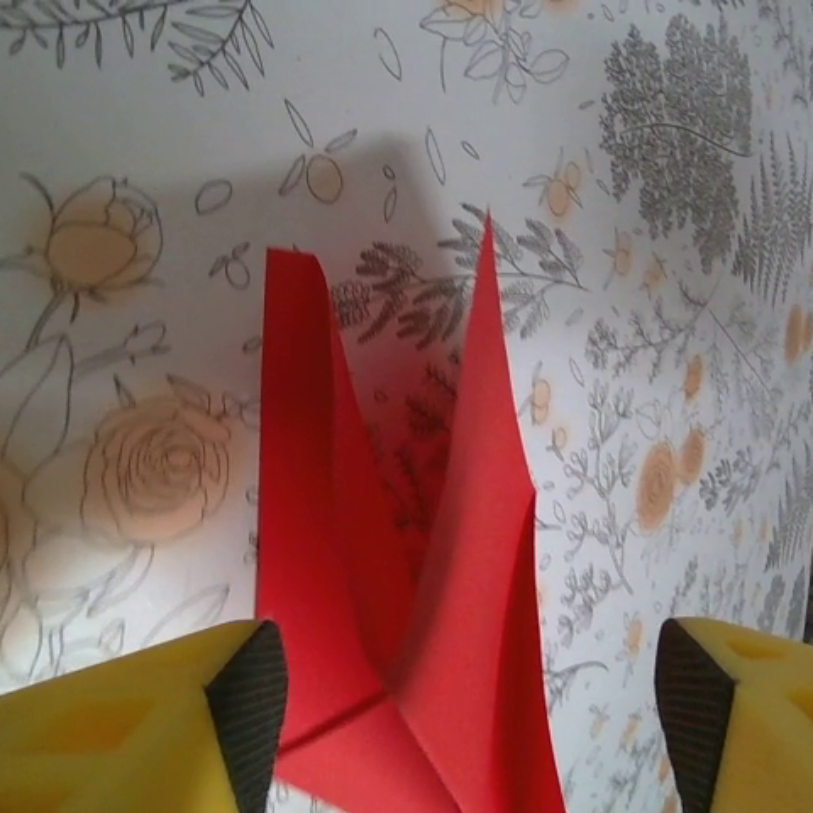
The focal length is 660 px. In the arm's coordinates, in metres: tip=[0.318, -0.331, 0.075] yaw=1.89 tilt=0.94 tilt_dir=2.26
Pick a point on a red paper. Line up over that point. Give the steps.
Red paper: at (415, 703)
Going straight down, the gripper lands at: (238, 558)
Offset right in the image ~ 0.041 m
Offset up in the image ~ -0.050 m
Image right, in the arm's axes = (cos(yaw), sin(yaw)) = (cos(1.89), sin(1.89)) = (-0.314, 0.949)
Image up, in the arm's axes = (-sin(yaw), cos(yaw)) = (-0.949, -0.314)
Move = offset right * image right + offset up * image up = 0.041 * (-0.314, 0.949) + (-0.050) * (-0.949, -0.314) = (0.035, 0.055) m
Goal = tip + move = (0.318, -0.331) + (0.035, 0.055) = (0.353, -0.276) m
Length of the move = sqrt(0.035**2 + 0.055**2) = 0.065 m
Lined up already (within 0.02 m)? 0.065 >= 0.02, so no
